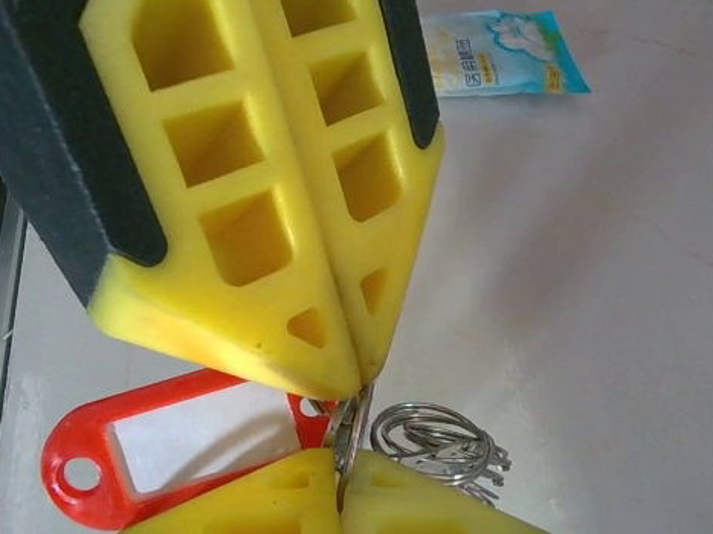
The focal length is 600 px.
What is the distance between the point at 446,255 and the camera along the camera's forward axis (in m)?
0.347

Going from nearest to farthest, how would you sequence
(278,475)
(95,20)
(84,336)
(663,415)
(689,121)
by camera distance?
(95,20) < (278,475) < (84,336) < (663,415) < (689,121)

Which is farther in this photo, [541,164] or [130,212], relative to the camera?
[541,164]

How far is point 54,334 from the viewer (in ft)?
0.934

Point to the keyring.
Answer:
[440,441]

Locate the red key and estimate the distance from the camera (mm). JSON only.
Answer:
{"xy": [173, 441], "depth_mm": 92}

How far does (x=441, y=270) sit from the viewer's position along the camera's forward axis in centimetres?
34.1

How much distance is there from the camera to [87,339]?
286mm

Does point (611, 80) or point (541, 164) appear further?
point (611, 80)

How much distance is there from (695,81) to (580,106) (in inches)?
4.33

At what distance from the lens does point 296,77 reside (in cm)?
7.2

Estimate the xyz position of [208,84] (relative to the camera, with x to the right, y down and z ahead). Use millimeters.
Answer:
(-16, -20, 65)

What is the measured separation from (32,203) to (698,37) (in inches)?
22.07

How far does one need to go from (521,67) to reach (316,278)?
1.259 ft

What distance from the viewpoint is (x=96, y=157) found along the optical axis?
0.059 metres

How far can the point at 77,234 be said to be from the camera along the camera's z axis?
0.068 metres

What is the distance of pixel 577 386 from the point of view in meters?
0.318

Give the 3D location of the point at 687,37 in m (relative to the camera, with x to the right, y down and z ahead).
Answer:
(0.270, -0.188, 0.497)
